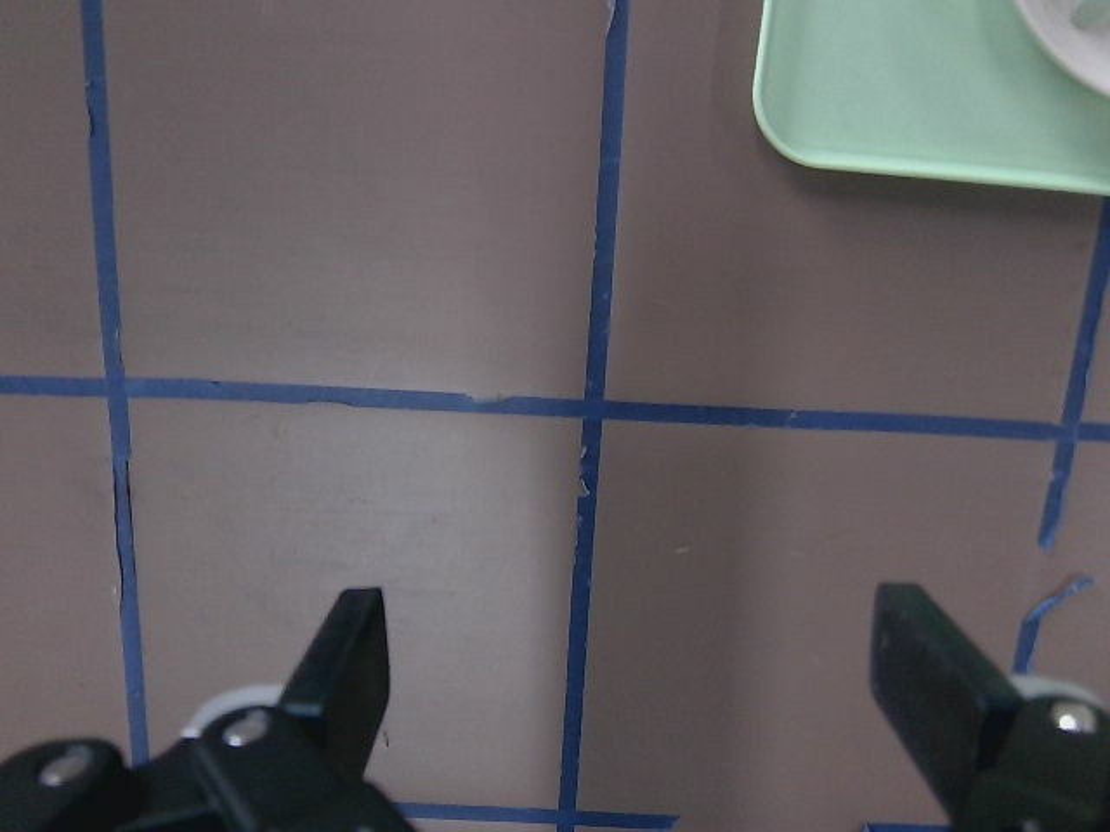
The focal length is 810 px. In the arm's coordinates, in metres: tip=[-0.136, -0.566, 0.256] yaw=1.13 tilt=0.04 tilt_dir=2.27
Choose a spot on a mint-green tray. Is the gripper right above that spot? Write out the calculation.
Mint-green tray: at (904, 87)
Spot straight below the gripper: (596, 404)
Error right in the picture ≈ 0.142 m
Error up in the picture ≈ 0.147 m
Picture right, in the arm's axes = (cos(yaw), sin(yaw)) = (cos(1.13), sin(1.13)) = (0.427, 0.904)
Picture up, in the arm's axes = (-sin(yaw), cos(yaw)) = (-0.904, 0.427)
Move = error right · picture right + error up · picture up = 0.142 · (0.427, 0.904) + 0.147 · (-0.904, 0.427) = (-0.072, 0.191) m
New position = tip + move = (-0.136, -0.566) + (-0.072, 0.191) = (-0.208, -0.375) m
Length of the move = √((-0.072)² + 0.191²) = 0.204 m
Lined up (within 0.02 m)? 0.204 ≥ 0.02, so no
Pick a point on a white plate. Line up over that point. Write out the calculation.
White plate: at (1081, 51)
Spot straight below the gripper: (596, 404)
Error right in the picture ≈ 0.222 m
Error up in the picture ≈ 0.161 m
Picture right, in the arm's axes = (cos(yaw), sin(yaw)) = (cos(1.13), sin(1.13)) = (0.427, 0.904)
Picture up, in the arm's axes = (-sin(yaw), cos(yaw)) = (-0.904, 0.427)
Move = error right · picture right + error up · picture up = 0.222 · (0.427, 0.904) + 0.161 · (-0.904, 0.427) = (-0.051, 0.269) m
New position = tip + move = (-0.136, -0.566) + (-0.051, 0.269) = (-0.187, -0.297) m
Length of the move = √((-0.051)² + 0.269²) = 0.274 m
Lined up to begin with (within 0.02 m)? 0.274 ≥ 0.02, so no
